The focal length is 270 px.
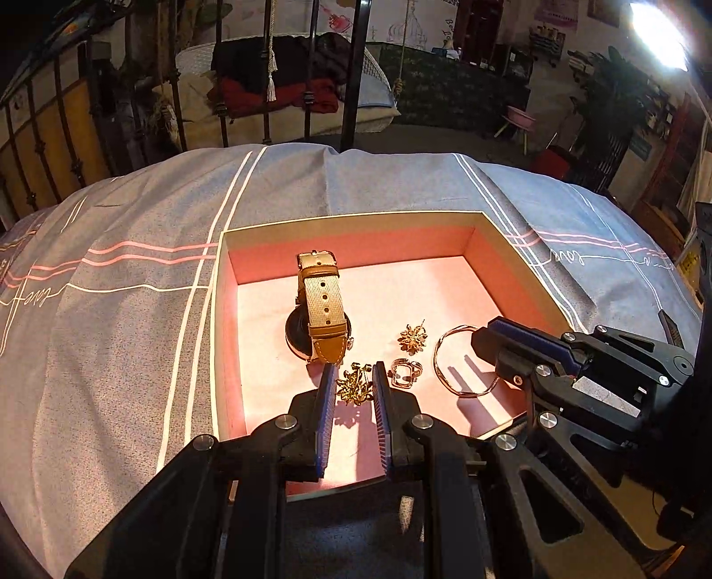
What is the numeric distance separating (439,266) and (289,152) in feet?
0.79

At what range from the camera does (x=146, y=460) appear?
0.09 metres

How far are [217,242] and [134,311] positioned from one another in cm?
9.1

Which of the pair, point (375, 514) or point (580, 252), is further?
point (580, 252)

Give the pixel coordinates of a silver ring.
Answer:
[404,373]

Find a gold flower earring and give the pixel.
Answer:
(412,339)

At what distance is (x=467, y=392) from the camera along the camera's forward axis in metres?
0.15

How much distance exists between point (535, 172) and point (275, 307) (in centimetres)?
217.0

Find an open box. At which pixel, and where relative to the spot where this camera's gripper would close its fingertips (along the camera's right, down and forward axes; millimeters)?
[352,219], offset (-2, -87, 44)

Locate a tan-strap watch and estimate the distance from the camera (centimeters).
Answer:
(321,307), 12.3 centimeters

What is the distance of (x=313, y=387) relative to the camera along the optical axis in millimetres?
149

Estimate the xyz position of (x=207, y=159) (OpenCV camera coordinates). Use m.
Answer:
(-0.192, -0.182, 0.282)

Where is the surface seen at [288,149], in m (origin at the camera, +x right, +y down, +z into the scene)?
(-0.088, -0.197, 0.312)

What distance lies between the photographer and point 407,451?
0.226ft

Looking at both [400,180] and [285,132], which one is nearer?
[400,180]

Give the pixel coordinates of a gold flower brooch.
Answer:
[354,384]

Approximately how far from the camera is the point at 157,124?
0.71 meters

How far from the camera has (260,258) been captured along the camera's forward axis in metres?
0.18

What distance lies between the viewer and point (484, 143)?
203.3cm

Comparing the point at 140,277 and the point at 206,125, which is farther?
the point at 206,125

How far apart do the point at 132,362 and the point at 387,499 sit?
17.0 centimetres

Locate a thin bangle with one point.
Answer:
(462, 394)

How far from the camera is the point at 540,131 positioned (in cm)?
202.6
